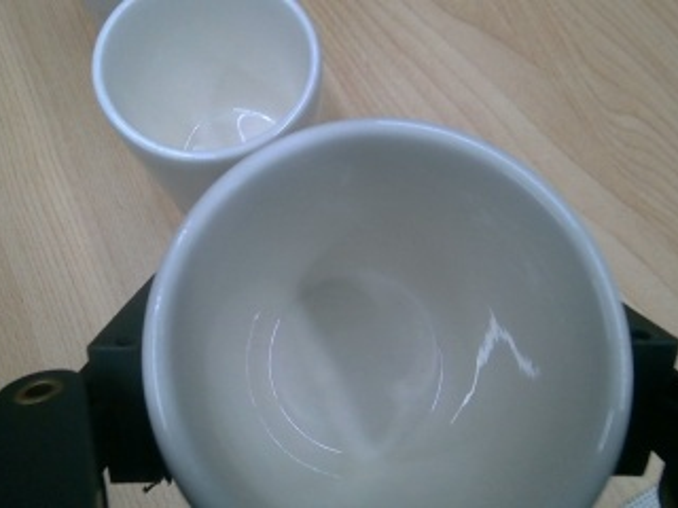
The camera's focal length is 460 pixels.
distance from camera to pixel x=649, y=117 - 20.7 centimetres
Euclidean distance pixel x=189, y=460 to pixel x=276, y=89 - 13.1 centimetres
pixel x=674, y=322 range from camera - 18.1 centimetres
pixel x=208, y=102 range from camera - 16.7 centimetres
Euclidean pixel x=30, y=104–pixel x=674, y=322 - 27.6 centimetres
